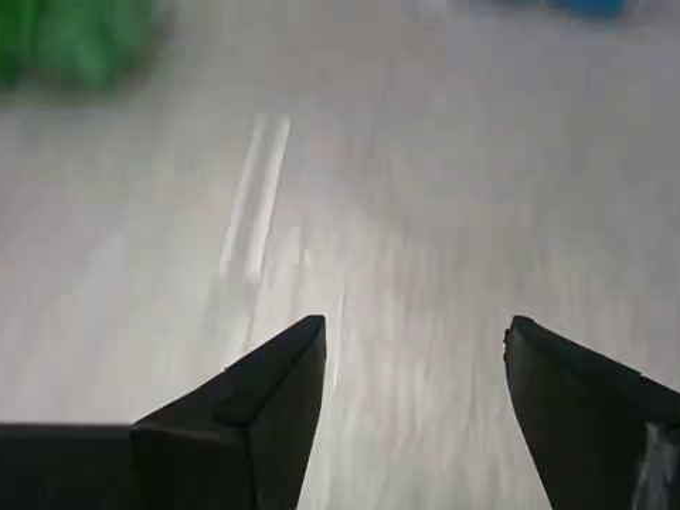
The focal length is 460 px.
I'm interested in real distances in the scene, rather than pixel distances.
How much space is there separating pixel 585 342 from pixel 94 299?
24.5cm

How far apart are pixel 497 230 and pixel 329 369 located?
0.124 m

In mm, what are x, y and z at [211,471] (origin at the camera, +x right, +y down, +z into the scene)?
(-14, 24, 51)

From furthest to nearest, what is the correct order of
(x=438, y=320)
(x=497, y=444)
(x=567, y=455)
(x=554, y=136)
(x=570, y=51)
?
(x=570, y=51) → (x=554, y=136) → (x=438, y=320) → (x=497, y=444) → (x=567, y=455)

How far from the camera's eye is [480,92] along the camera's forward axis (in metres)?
0.333

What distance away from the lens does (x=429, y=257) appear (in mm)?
247

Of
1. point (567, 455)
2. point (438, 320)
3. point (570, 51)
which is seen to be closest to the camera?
point (567, 455)

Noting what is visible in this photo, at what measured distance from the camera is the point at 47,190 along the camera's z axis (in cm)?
28.6

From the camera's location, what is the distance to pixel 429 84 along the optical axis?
0.340 metres

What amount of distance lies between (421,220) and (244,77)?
0.610ft

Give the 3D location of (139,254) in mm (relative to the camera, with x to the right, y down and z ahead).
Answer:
(-109, 0, 254)

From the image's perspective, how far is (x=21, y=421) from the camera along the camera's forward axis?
203mm

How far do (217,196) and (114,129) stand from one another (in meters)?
0.103

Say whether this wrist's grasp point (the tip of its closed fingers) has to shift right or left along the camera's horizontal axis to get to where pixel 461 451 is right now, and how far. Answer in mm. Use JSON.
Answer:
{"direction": "right", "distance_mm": 36}

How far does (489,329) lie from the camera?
221 millimetres

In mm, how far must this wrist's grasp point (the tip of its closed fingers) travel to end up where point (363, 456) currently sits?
103

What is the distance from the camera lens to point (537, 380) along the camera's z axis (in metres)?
0.082

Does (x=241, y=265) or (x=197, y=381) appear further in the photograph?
(x=241, y=265)

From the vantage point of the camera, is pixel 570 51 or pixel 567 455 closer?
pixel 567 455

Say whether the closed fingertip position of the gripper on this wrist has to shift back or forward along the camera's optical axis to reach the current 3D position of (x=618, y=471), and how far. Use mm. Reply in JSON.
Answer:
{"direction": "back", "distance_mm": 49}

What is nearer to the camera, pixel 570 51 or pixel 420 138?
pixel 420 138

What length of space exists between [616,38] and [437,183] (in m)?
0.238

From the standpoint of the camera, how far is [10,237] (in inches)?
10.41

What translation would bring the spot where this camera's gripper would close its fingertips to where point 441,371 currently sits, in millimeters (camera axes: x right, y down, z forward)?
(32, 34, 101)

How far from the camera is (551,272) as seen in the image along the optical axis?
0.239 meters

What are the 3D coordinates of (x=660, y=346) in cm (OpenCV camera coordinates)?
(15.5, 4.4, 21.3)

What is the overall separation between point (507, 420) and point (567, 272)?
0.090 m
